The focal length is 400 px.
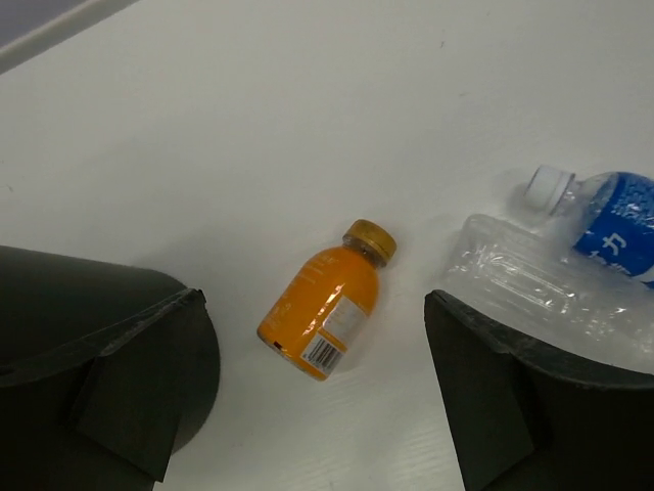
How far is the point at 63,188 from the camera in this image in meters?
0.41

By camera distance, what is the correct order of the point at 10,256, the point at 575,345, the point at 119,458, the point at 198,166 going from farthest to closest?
1. the point at 198,166
2. the point at 575,345
3. the point at 10,256
4. the point at 119,458

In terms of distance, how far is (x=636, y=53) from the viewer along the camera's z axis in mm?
297

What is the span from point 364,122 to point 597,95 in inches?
7.01

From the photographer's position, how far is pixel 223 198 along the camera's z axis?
1.188 feet

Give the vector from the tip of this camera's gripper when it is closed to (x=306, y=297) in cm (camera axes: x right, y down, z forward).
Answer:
(-1.0, 1.4, 11.6)

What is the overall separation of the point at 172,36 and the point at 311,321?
32.9 cm

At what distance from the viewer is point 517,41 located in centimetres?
31.8

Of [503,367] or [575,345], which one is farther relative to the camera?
[575,345]

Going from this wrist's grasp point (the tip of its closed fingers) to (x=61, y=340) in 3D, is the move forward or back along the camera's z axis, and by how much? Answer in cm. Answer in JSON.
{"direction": "forward", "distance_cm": 5.2}

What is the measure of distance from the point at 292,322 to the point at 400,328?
0.10 meters

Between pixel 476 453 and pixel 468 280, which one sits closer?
pixel 476 453

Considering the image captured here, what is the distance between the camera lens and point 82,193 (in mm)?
400

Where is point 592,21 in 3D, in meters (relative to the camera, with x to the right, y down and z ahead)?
(0.203, -0.177, 0.306)

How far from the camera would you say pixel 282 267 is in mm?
341

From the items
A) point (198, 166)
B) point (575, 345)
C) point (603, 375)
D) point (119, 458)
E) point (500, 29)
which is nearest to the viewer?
point (603, 375)

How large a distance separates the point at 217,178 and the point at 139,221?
88 mm

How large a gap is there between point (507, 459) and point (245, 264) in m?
0.29

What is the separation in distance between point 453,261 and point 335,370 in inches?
5.01

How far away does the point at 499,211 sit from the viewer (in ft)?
1.00

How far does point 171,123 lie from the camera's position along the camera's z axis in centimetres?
38.5

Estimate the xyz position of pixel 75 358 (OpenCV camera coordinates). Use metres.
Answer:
(-0.053, 0.022, 0.082)

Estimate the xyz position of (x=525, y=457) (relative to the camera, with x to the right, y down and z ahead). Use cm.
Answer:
(3.7, 3.9, 7.4)

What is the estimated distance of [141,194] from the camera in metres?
0.38

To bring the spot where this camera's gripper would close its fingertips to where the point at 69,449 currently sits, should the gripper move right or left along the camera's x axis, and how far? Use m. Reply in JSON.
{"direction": "left", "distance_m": 0.041}

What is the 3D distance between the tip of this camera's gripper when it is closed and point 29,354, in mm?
139

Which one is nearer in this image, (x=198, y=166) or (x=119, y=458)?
(x=119, y=458)
